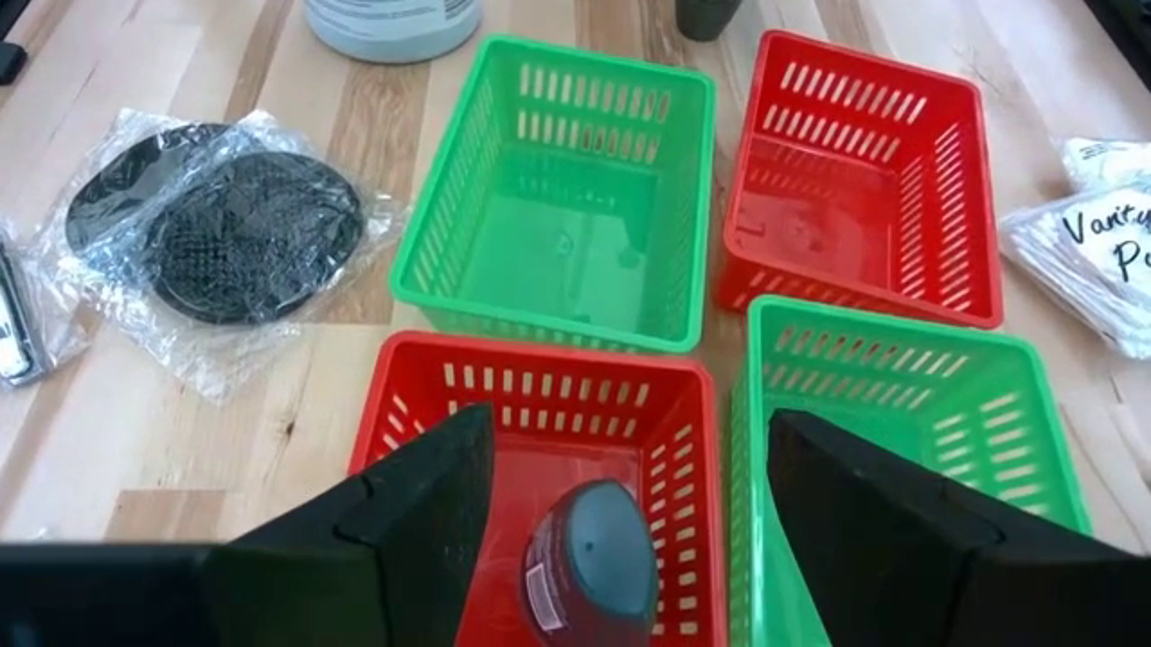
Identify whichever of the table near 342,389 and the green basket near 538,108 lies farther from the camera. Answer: the green basket
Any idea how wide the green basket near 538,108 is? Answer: about 116 millimeters
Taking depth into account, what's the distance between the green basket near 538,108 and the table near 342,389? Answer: about 170 millimeters
